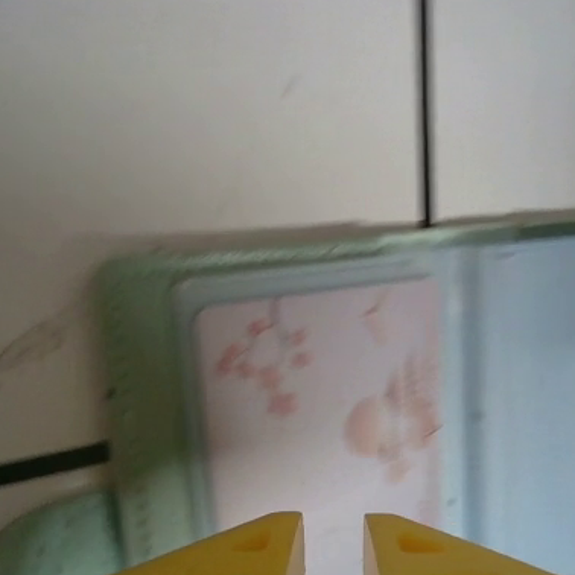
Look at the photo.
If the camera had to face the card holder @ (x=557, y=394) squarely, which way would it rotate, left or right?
Right
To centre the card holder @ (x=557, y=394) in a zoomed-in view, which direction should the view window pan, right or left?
Right
